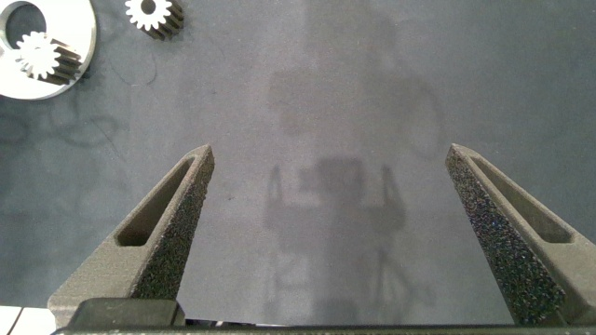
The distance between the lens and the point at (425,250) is 283 millimeters.
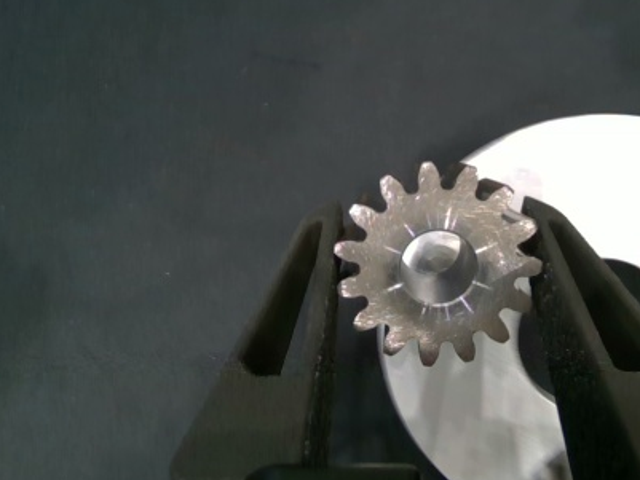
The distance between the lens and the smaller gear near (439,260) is 103 millimeters.
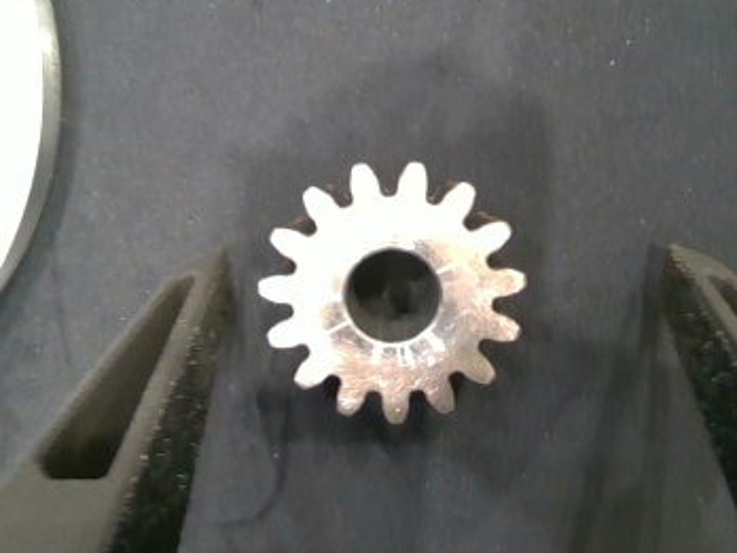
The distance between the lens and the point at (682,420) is 134 millimeters.
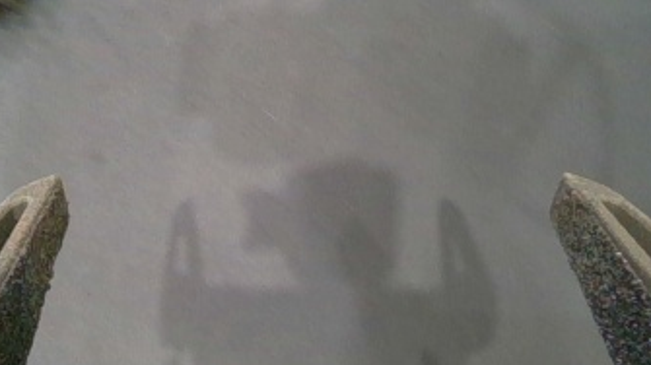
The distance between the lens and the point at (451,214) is 252 millimeters.
